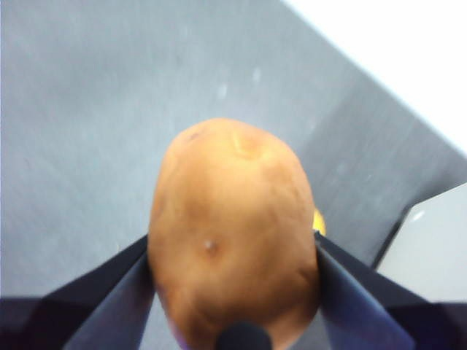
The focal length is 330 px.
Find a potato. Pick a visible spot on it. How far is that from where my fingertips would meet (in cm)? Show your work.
Where the fingertips would meet: at (241, 252), depth ~ 12.3 cm
Potato: at (233, 226), depth ~ 8.5 cm
Forward = object depth - fingertip depth = 8.5 - 12.3 = -3.8 cm
Right of the fingertips ~ -0.2 cm
Down from the fingertips ~ -1.6 cm
Total distance = sqrt(forward**2 + right**2 + down**2) = sqrt((-3.8)**2 + (-0.2)**2 + (-1.6)**2) = 4.1 cm
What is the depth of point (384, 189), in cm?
50.8
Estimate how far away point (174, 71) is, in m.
0.461
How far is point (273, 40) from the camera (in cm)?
55.8
